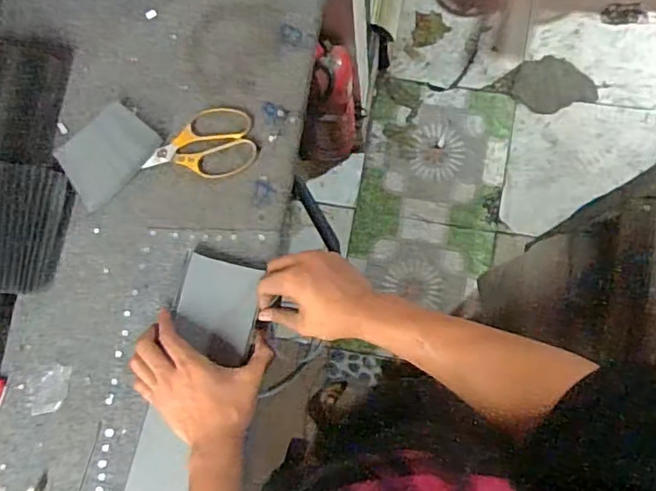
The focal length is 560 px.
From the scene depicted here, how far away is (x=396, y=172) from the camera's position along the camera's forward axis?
156.7 centimetres

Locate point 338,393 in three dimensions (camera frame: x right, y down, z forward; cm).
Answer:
(2.9, 39.2, 146.4)

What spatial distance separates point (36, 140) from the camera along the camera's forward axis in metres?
0.698

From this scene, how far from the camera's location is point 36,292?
0.689m

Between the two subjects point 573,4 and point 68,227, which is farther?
point 573,4

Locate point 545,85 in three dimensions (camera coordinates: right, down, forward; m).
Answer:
(0.599, -0.438, 1.553)

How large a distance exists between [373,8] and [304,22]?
2.553 ft

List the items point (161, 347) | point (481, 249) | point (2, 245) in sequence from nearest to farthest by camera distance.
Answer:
point (161, 347) < point (2, 245) < point (481, 249)

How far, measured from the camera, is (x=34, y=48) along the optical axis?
70.8 centimetres

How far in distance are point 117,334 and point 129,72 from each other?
1.048ft

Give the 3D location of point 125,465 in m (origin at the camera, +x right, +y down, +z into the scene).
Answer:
(-0.240, 0.262, 0.658)

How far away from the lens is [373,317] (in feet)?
1.818

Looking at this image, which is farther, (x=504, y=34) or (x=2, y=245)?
(x=504, y=34)

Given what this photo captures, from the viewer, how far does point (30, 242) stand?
0.687 meters

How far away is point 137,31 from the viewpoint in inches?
27.70

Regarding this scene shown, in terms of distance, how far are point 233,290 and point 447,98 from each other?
113.0cm

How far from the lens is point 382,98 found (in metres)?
1.594

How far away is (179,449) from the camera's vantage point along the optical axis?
653 millimetres

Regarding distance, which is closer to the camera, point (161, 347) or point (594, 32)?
point (161, 347)

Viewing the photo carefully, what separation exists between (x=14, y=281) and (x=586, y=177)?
1.390 metres

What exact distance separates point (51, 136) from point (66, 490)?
0.429 meters

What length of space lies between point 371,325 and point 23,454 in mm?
454

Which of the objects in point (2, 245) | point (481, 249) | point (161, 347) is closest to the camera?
point (161, 347)
